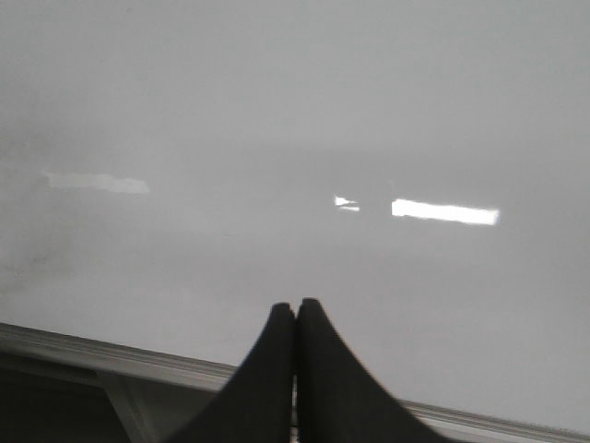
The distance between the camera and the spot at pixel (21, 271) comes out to 33.2 centimeters.
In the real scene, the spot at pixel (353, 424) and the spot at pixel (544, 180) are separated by 24.6 centimeters, point to point.
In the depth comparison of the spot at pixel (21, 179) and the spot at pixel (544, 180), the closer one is the spot at pixel (544, 180).
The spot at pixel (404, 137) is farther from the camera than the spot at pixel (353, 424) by 21.1 centimeters.
